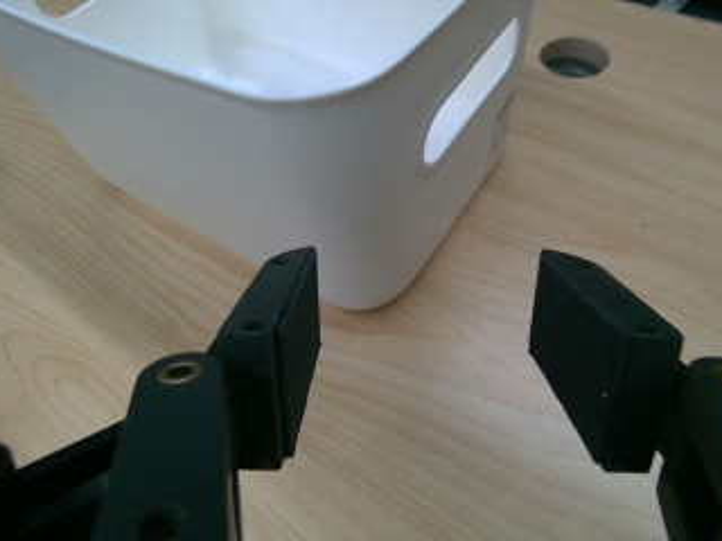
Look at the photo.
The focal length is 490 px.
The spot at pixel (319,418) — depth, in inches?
9.4
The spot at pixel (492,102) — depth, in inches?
9.0
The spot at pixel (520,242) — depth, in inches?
10.8
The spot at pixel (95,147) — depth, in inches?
10.4
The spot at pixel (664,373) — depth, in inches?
2.8
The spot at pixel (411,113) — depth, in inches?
6.3
